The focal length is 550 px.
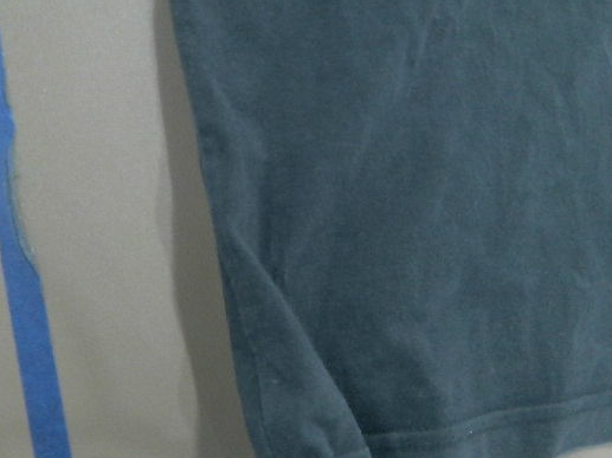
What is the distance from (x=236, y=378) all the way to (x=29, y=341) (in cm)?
6.4

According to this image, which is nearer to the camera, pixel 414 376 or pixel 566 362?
pixel 414 376

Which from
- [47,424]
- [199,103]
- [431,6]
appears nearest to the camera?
[47,424]

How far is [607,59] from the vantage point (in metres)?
0.251

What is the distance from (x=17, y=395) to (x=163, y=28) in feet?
0.416

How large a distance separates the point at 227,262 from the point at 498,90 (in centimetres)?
13.6

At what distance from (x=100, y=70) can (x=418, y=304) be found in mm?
138

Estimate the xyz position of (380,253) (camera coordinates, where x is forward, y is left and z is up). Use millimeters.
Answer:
(202, -27, -9)

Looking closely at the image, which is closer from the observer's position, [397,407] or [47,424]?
[47,424]

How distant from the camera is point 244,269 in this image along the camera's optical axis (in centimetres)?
17.6

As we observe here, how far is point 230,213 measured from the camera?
0.599 feet

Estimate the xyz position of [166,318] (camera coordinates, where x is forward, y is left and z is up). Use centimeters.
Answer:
(17.9, 4.6, -2.9)

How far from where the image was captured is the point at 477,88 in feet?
0.743

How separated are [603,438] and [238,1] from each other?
228mm

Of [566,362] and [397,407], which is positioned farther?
[566,362]

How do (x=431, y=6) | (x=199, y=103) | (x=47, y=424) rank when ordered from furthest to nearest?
1. (x=431, y=6)
2. (x=199, y=103)
3. (x=47, y=424)

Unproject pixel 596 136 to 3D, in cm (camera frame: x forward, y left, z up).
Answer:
(24.5, -12.7, 4.1)

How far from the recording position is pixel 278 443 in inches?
6.36

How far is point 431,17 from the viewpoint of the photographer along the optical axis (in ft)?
0.725

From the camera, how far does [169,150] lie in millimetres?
184

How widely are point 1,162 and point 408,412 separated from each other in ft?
0.520

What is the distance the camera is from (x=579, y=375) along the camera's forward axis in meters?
0.228

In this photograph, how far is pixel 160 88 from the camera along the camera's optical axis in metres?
0.185
